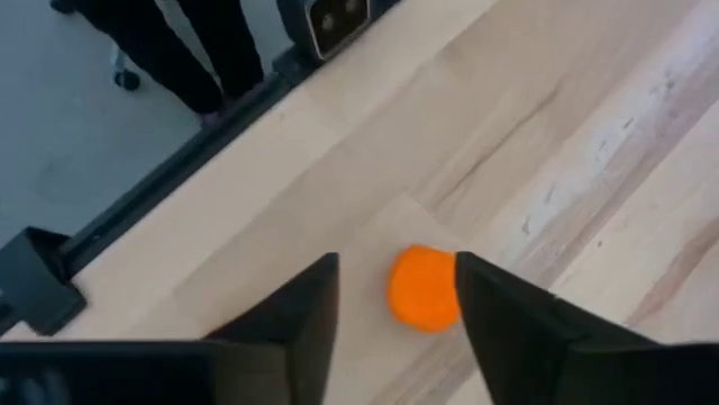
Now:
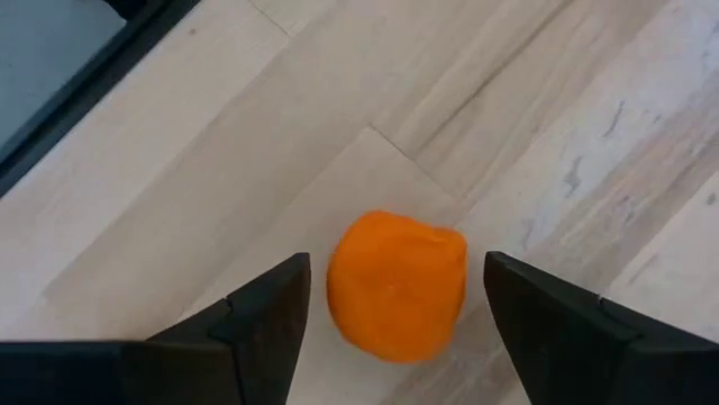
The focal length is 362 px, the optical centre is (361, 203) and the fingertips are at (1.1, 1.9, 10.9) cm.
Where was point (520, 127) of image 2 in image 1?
[498, 195]
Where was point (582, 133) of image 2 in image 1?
[532, 201]
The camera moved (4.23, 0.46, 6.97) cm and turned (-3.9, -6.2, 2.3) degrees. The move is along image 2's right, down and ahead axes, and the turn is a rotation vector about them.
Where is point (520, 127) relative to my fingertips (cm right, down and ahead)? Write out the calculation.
In image 1: (498, 195)
Lens distortion: small
Corrected for the turn = (498, 195) rotated by (3.9, 6.2, -2.3) degrees = (545, 163)
Disparity in y = 163 - 127 = 36 px
Pixels from centre = 163 - 203 = -40 px
Depth = (focal length · move down - pixels from centre · move ahead) / disparity = (362 · 0.46 - (-40) · 6.97) / 36 = (166.52 - (-278.8)) / 36 = 445.32 / 36 = 12.4 cm
Right of the camera = (x - centre x) · depth / focal length = (520 - 361) · 12.4 / 362 = 5.4 cm
Down from the camera = (y - centre y) · depth / focal length = (127 - 203) · 12.4 / 362 = -2.6 cm
Offset = (right, down, depth) - fingertips = (5.4, -2.6, 12.4) - (1.1, 1.9, 10.9) = (4.3, -4.5, 1.5) cm
Between the fingers? no
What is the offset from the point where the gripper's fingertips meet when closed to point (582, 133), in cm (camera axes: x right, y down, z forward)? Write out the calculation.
In image 1: (532, 201)
Lens distortion: small
Corrected for the turn = (532, 201) rotated by (3.9, 6.2, -2.3) degrees = (583, 167)
Disparity in y = 167 - 133 = 34 px
Pixels from centre = 167 - 203 = -36 px
Depth = (focal length · move down - pixels from centre · move ahead) / disparity = (362 · 0.46 - (-36) · 6.97) / 34 = (166.52 - (-250.92)) / 34 = 417.44 / 34 = 12.3 cm
Right of the camera = (x - centre x) · depth / focal length = (582 - 361) · 12.3 / 362 = 7.5 cm
Down from the camera = (y - centre y) · depth / focal length = (133 - 203) · 12.3 / 362 = -2.4 cm
Offset = (right, down, depth) - fingertips = (7.5, -2.4, 12.3) - (1.1, 1.9, 10.9) = (6.4, -4.3, 1.4) cm
Between the fingers? no
